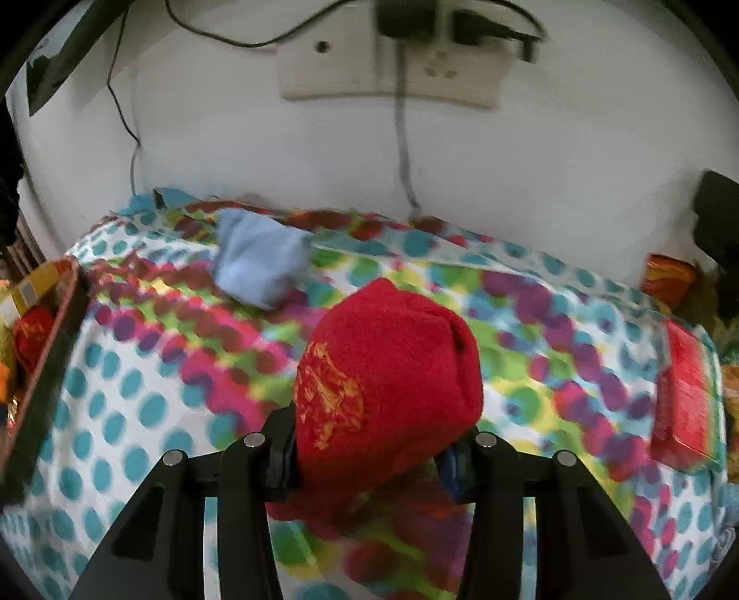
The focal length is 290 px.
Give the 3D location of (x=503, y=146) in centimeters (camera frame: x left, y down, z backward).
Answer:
(-10.0, -12.5, -16.9)

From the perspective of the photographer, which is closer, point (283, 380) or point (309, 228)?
point (283, 380)

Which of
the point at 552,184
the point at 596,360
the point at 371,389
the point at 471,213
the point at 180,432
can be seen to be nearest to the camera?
the point at 371,389

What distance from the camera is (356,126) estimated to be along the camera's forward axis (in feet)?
0.632

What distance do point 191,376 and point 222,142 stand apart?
23.5 cm

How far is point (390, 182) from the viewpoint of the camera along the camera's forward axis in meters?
0.224

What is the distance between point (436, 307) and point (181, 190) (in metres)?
0.378

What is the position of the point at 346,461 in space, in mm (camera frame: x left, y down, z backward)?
(6, 39, -67)

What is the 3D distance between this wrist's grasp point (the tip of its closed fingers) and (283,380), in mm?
53

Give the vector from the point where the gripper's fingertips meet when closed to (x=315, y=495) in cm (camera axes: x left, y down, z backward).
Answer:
(1.8, 2.1, 5.4)

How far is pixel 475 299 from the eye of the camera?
0.180 meters

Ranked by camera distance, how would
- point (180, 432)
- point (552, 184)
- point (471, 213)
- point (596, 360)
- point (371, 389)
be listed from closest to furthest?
point (371, 389) < point (180, 432) < point (596, 360) < point (552, 184) < point (471, 213)

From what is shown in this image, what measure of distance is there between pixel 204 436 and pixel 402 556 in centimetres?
11.7

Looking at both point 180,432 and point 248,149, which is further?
point 248,149

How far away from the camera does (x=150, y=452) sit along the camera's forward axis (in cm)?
11.5

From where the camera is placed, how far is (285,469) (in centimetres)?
6.7

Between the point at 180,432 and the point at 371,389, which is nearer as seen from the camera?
the point at 371,389

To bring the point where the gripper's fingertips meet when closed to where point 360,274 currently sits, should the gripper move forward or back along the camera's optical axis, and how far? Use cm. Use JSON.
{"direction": "forward", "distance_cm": 7.2}

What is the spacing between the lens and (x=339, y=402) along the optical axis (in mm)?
67

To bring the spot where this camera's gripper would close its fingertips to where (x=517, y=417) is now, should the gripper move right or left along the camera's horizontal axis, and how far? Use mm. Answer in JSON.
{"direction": "right", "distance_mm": 79}

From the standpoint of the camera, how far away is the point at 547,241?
21.1cm

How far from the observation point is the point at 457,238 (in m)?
0.216

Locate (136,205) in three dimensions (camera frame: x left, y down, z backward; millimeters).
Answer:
(346, -161, -294)

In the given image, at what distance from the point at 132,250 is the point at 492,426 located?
39.6cm

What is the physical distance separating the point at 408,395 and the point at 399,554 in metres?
0.090

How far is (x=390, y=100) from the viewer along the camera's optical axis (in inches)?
6.65
